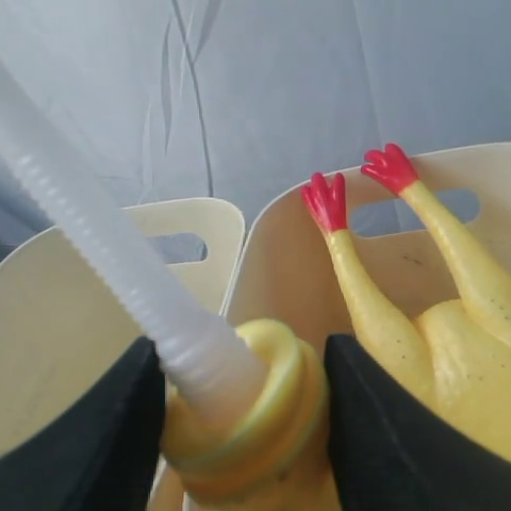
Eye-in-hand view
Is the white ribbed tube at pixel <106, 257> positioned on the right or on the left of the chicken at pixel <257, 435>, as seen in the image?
Left.
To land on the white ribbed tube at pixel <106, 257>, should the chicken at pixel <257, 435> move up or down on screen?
Up.
